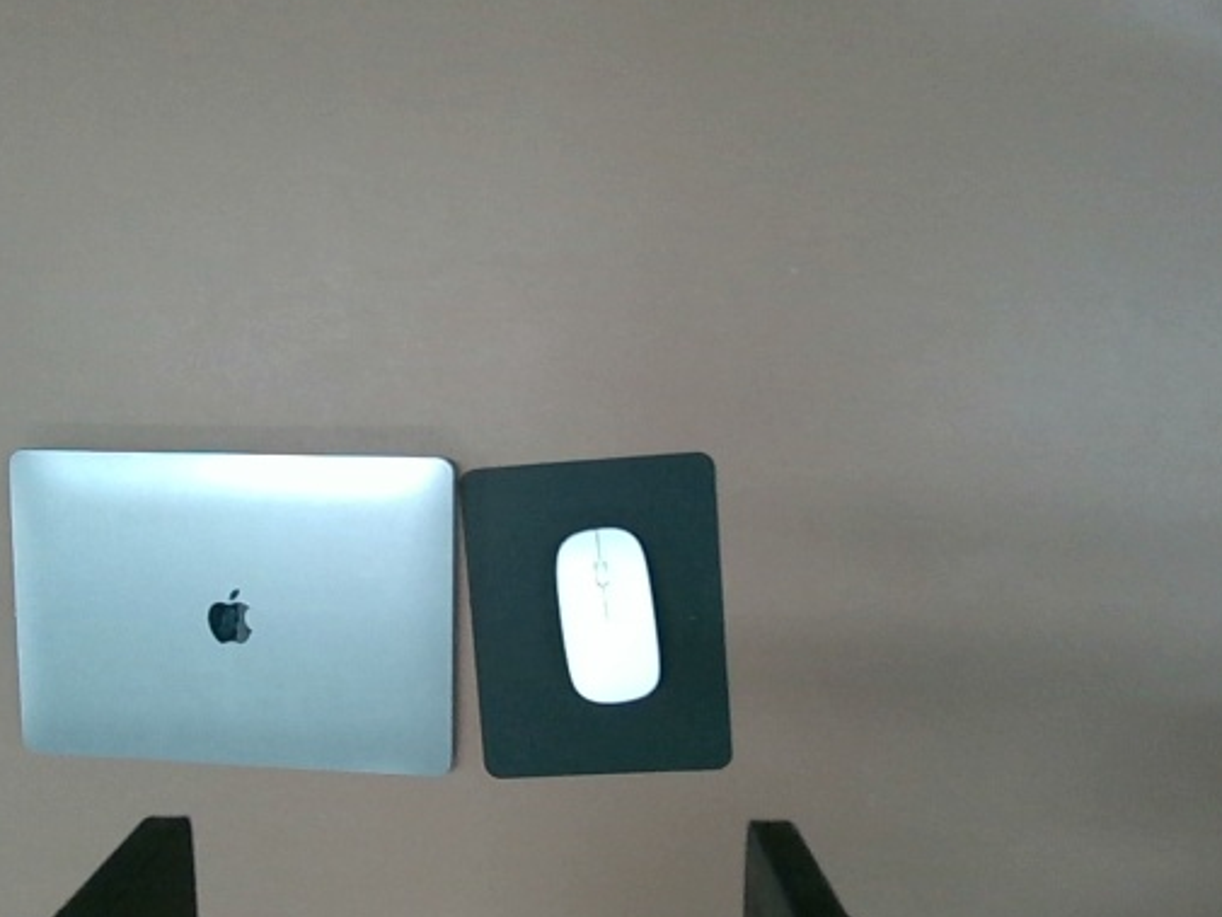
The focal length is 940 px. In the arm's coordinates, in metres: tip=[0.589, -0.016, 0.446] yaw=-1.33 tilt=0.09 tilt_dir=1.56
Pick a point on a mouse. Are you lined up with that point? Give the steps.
Mouse: pixel (603, 569)
Where the gripper would land: (574, 566)
Gap right in the picture ≈ 0.019 m
Gap up in the picture ≈ -0.003 m
Picture right, in the arm's axes = (cos(yaw), sin(yaw)) = (cos(-1.33), sin(-1.33)) = (0.238, -0.971)
Picture up, in the arm's axes = (-sin(yaw), cos(yaw)) = (0.971, 0.238)
Move = gap right × picture right + gap up × picture up = 0.019 × (0.238, -0.971) + (-0.003) × (0.971, 0.238) = (0.002, -0.019) m
Target = tip + move = (0.589, -0.016) + (0.002, -0.019) = (0.591, -0.035) m
Length of the move = √(0.002² + (-0.019)²) = 0.019 m
Lined up (within 0.02 m)? 0.019 < 0.02, so yes
